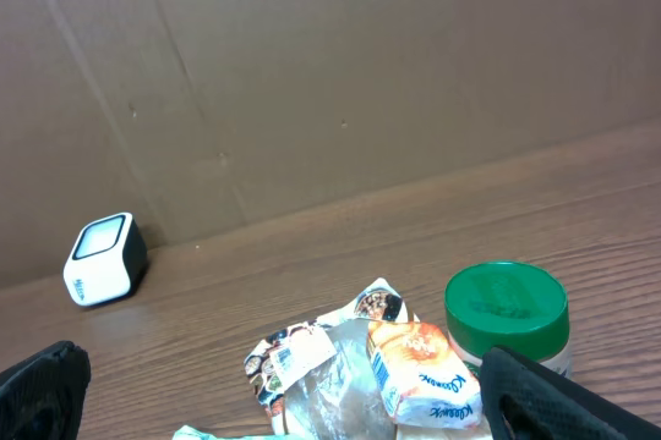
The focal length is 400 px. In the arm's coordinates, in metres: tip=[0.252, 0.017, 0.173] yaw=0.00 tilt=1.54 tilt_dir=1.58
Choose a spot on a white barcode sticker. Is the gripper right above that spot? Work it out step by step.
White barcode sticker: at (307, 348)
Where the gripper would land: below the picture
Error right in the picture ≈ -0.036 m
Error up in the picture ≈ 0.164 m
Picture right, in the arm's axes = (cos(yaw), sin(yaw)) = (cos(0.00), sin(0.00)) = (1.000, 0.000)
Picture up, in the arm's axes = (-sin(yaw), cos(yaw)) = (0.000, 1.000)
Move = error right × picture right + error up × picture up = -0.036 × (1.000, 0.000) + 0.164 × (0.000, 1.000) = (-0.036, 0.164) m
New position = tip + move = (0.252, 0.017) + (-0.036, 0.164) = (0.216, 0.181) m
Length of the move = √((-0.036)² + 0.164²) = 0.168 m
Lined up (within 0.02 m)? 0.168 ≥ 0.02, so no
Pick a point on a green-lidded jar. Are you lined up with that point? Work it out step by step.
Green-lidded jar: at (506, 298)
Where the gripper would land: below the picture
Error right in the picture ≈ 0.097 m
Error up in the picture ≈ 0.116 m
Picture right, in the arm's axes = (cos(yaw), sin(yaw)) = (cos(0.00), sin(0.00)) = (1.000, 0.000)
Picture up, in the arm's axes = (-sin(yaw), cos(yaw)) = (0.000, 1.000)
Move = error right × picture right + error up × picture up = 0.097 × (1.000, 0.000) + 0.116 × (0.000, 1.000) = (0.097, 0.116) m
New position = tip + move = (0.252, 0.017) + (0.097, 0.116) = (0.349, 0.133) m
Length of the move = √(0.097² + 0.116²) = 0.151 m
Lined up (within 0.02 m)? 0.151 ≥ 0.02, so no
